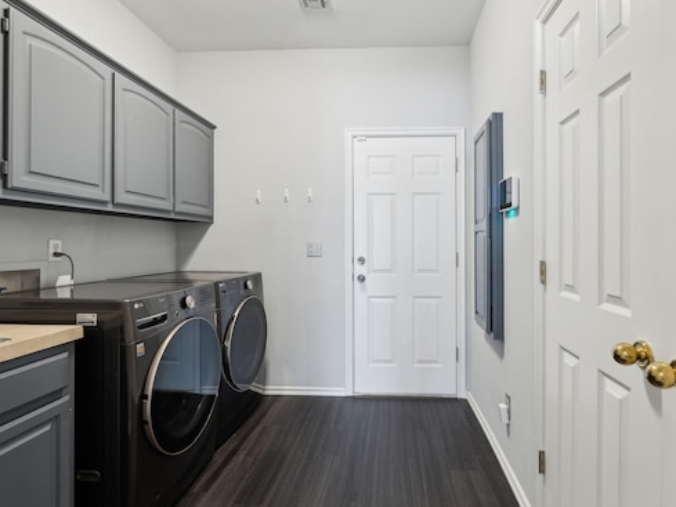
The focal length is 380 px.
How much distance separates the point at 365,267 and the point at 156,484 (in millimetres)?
1752

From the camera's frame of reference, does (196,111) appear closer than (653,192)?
No

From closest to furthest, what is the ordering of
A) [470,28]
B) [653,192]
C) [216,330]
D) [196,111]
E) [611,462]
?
1. [653,192]
2. [611,462]
3. [216,330]
4. [470,28]
5. [196,111]

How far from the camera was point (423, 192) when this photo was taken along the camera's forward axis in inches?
109

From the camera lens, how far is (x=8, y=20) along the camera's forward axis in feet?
4.67

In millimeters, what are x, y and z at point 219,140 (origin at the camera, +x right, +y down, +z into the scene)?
(-901, -881, 2999)

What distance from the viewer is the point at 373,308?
287 centimetres

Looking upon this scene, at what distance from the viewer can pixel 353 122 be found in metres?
2.84

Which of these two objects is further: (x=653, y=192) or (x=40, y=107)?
(x=40, y=107)

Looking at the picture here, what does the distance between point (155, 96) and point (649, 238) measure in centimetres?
245

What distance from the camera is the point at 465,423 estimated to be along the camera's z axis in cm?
239

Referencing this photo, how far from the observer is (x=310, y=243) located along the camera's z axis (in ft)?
9.58

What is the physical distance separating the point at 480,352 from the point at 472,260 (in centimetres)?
65

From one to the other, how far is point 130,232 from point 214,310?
3.07 feet

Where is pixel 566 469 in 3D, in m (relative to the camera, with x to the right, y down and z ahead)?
(0.77, 0.72, 1.20)

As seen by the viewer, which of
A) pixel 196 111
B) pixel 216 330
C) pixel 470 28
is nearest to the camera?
pixel 216 330

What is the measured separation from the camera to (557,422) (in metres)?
1.26

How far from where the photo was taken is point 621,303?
2.93ft

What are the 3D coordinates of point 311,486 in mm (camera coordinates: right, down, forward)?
(-114, 1112, 1852)

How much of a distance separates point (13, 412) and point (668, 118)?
181cm

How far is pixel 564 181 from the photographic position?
46.4 inches

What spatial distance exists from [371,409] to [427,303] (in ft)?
2.80

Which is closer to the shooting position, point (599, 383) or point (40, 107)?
point (599, 383)
